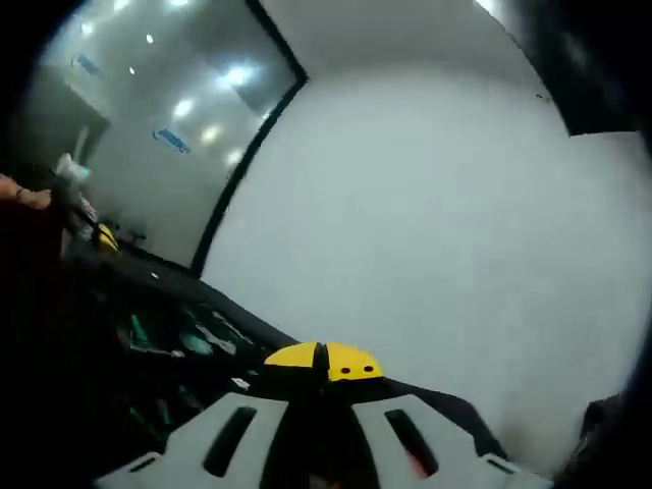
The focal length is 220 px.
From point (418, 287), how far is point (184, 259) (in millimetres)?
1053

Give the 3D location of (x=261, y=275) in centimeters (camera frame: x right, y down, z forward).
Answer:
(-24.8, 12.7, 83.5)

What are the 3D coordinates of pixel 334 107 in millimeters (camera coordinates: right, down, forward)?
(63, -748, 1017)

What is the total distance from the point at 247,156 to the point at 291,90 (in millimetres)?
627

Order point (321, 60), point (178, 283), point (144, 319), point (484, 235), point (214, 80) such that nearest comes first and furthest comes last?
1. point (144, 319)
2. point (484, 235)
3. point (178, 283)
4. point (214, 80)
5. point (321, 60)

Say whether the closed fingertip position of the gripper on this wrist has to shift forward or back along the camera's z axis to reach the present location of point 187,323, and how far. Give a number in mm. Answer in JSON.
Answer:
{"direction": "forward", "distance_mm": 198}

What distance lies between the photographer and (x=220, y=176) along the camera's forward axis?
1.018 m

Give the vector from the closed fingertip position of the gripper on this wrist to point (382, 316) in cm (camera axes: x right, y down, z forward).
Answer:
(16.6, 16.2, 47.8)

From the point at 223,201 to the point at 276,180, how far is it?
33.2 centimetres

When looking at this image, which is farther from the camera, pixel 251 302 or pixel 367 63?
pixel 367 63

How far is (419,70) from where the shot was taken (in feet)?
2.975

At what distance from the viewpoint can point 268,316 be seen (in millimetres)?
765

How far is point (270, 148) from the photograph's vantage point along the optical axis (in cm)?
109.3

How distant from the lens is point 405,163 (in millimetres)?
738

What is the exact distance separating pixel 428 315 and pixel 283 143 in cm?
104.3

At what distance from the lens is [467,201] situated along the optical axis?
0.599 metres

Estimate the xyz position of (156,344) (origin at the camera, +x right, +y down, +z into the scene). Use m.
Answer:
(-0.222, 0.134, 0.200)

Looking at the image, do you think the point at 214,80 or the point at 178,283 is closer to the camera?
the point at 178,283

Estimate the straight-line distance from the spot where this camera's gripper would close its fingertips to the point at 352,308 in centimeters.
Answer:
55.0

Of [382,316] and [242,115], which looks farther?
[242,115]

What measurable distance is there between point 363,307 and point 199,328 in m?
0.469

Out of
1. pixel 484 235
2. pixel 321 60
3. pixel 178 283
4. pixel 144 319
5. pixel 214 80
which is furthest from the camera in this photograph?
pixel 321 60

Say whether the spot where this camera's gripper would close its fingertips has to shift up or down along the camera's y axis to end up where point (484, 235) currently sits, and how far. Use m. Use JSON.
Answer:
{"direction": "up", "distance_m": 0.080}

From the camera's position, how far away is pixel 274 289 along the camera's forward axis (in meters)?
0.789

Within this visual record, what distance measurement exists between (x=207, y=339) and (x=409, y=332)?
52.1 cm

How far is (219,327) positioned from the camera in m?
0.394

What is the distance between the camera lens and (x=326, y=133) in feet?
3.149
